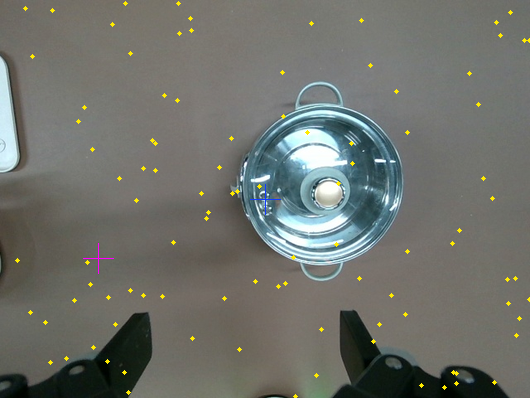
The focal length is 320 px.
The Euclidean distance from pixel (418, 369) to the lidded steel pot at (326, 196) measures 13 inches.
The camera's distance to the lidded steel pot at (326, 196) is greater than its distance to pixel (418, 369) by 13 inches.
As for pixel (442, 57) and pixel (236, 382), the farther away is pixel (236, 382).
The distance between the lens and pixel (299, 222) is 23 inches.
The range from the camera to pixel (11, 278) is 25 inches.
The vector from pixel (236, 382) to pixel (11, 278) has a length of 20 inches.
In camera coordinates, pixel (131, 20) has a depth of 22 inches.
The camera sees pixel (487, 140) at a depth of 23 inches.
